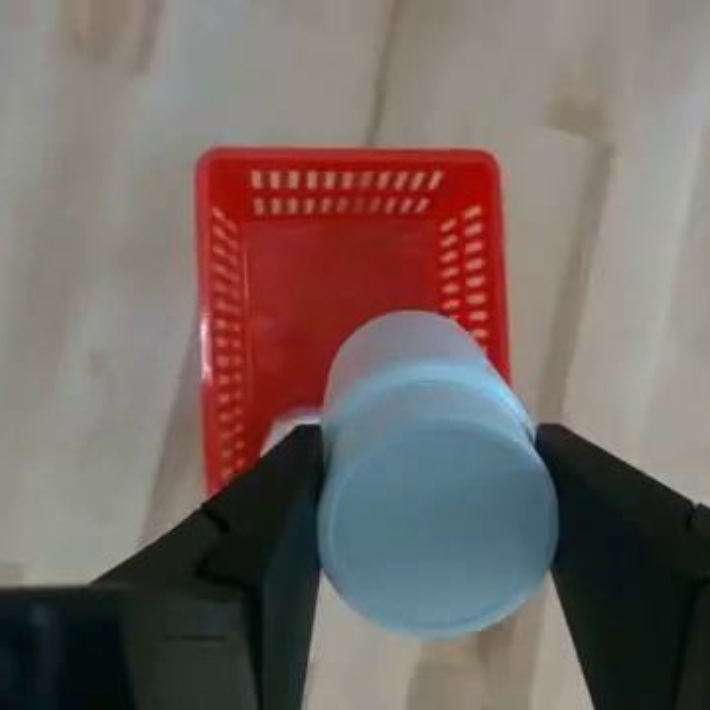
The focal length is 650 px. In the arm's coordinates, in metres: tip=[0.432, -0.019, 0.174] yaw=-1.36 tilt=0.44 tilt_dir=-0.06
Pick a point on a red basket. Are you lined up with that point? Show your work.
Red basket: at (350, 235)
Going straight down, the gripper lands at: (445, 460)
Error right in the image ≈ -0.004 m
Error up in the image ≈ 0.081 m
Image right, in the arm's axes = (cos(yaw), sin(yaw)) = (cos(-1.36), sin(-1.36)) = (0.209, -0.978)
Image up, in the arm's axes = (-sin(yaw), cos(yaw)) = (0.978, 0.209)
Move = error right × image right + error up × image up = -0.004 × (0.209, -0.978) + 0.081 × (0.978, 0.209) = (0.078, 0.021) m
New position = tip + move = (0.432, -0.019) + (0.078, 0.021) = (0.510, 0.002) m
Distance to move = √(0.078² + 0.021²) = 0.081 m
Lined up (within 0.02 m)? 0.081 ≥ 0.02, so no
